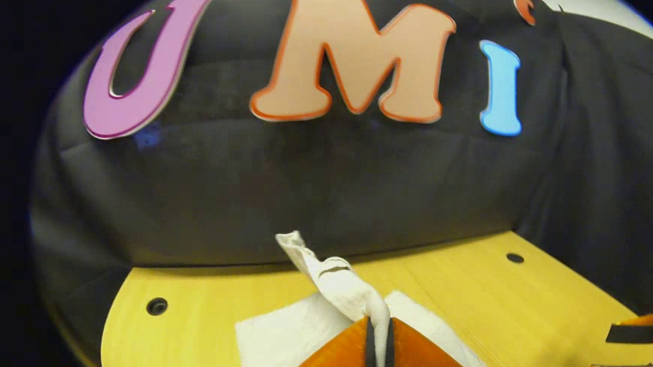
pixel x=462, y=89 observed depth (cm): 32.0
pixel x=237, y=302 depth estimate (cm): 35.3
nearest pick (pixel x=328, y=55, pixel x=289, y=159): pixel x=328, y=55
measured depth of pixel x=263, y=235 (cm): 37.1
lens-to-pixel x=236, y=247 distance (cm): 37.4
distance camera to pixel x=429, y=297 (cm): 34.1
